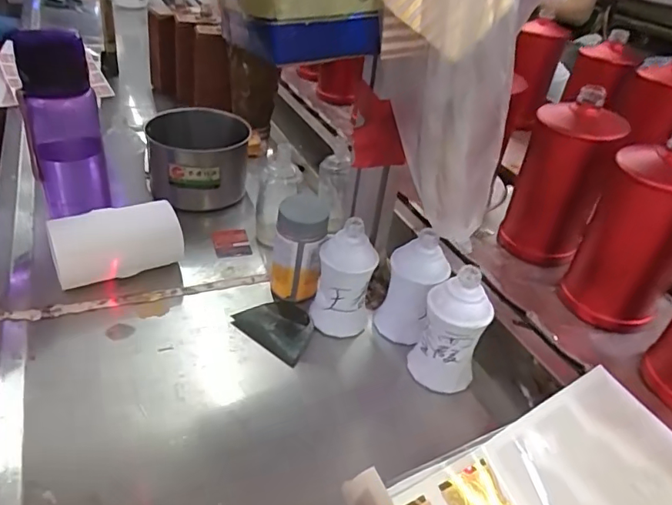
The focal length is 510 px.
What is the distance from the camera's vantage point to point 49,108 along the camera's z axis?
51.3 centimetres

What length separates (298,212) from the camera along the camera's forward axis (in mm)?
503

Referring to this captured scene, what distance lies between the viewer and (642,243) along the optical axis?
1.647ft

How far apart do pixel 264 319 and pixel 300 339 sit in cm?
4.4

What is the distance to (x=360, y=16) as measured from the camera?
0.368 m

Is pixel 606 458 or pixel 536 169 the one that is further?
pixel 536 169

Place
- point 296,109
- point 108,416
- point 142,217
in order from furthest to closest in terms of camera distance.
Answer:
point 296,109, point 142,217, point 108,416

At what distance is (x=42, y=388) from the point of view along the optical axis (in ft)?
1.389

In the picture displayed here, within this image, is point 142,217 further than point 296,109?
No

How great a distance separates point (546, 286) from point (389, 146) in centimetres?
24.5

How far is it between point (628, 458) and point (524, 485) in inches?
3.35

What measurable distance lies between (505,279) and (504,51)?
298mm

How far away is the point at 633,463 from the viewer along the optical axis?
37.3 centimetres

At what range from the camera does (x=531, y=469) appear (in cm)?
35.8

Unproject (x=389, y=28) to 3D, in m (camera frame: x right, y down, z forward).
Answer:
(0.039, -0.163, 0.377)

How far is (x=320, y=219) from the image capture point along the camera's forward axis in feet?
1.642

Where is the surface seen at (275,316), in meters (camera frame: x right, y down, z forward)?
(-0.062, 0.065, 0.525)

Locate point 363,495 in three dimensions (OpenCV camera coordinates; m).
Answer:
(0.014, 0.125, 0.267)

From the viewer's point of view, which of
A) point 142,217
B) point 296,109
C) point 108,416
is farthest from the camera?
point 296,109

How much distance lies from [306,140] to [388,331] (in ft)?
1.472

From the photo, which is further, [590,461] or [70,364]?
[70,364]

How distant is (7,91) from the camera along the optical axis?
2.988 feet

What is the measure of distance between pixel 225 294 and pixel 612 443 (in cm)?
37.0
